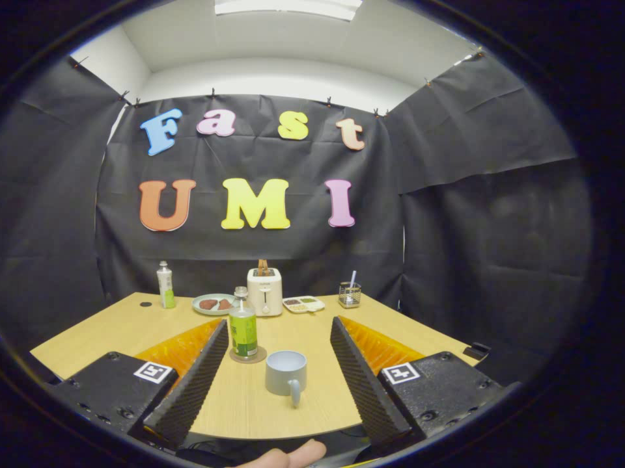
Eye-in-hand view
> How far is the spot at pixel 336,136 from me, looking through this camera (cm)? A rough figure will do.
About 121 centimetres
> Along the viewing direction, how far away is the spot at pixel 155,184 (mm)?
About 836 millimetres
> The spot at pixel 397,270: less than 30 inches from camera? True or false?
False
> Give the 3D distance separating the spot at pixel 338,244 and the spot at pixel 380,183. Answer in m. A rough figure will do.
About 0.54 metres
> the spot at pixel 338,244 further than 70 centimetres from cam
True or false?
True
